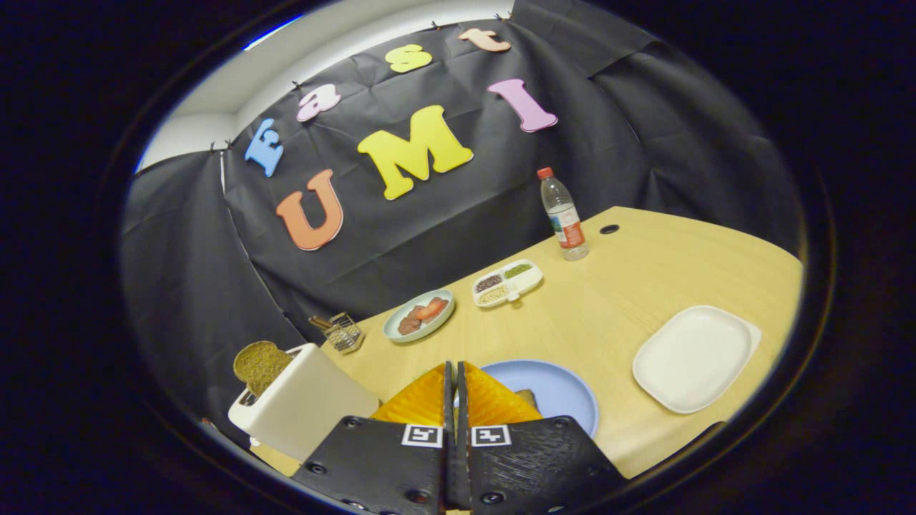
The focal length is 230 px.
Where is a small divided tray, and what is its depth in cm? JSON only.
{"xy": [506, 282], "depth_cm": 52.2}
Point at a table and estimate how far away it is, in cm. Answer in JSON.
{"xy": [608, 300], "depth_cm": 30.4}
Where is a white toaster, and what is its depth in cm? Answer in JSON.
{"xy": [305, 404], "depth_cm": 15.0}
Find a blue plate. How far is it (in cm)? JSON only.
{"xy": [554, 390], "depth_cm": 19.1}
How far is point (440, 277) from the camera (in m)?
0.829
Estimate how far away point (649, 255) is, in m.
0.336
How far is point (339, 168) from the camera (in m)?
0.726
